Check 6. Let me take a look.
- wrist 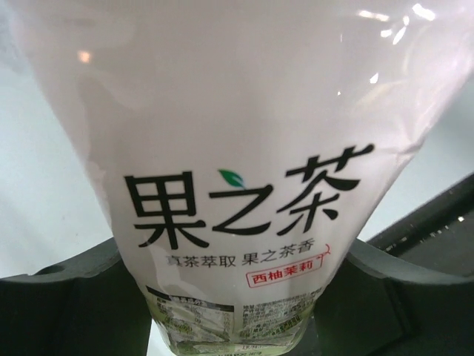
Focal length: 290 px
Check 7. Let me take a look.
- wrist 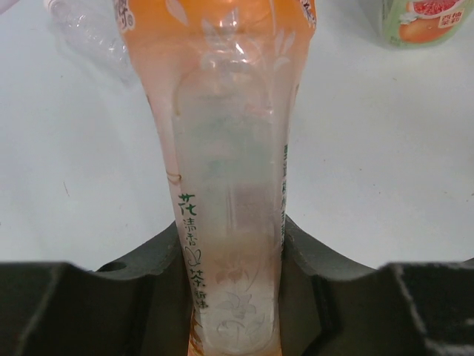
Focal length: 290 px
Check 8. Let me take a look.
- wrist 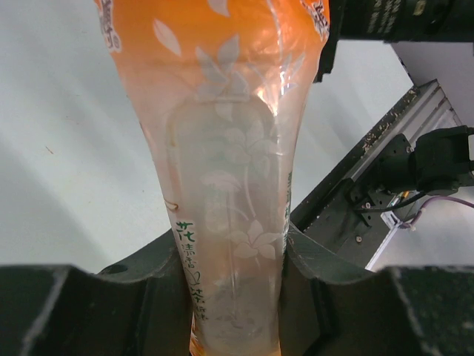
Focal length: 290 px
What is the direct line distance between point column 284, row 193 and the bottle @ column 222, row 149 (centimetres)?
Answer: 2.4
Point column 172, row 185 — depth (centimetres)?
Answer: 8.0
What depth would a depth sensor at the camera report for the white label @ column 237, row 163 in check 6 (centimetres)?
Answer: 5.7
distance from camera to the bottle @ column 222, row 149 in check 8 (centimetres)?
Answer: 7.5
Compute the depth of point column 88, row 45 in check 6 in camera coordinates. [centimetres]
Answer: 4.9
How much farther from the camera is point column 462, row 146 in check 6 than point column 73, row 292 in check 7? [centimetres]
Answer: 25.4
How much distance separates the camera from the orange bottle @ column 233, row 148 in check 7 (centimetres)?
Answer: 8.0
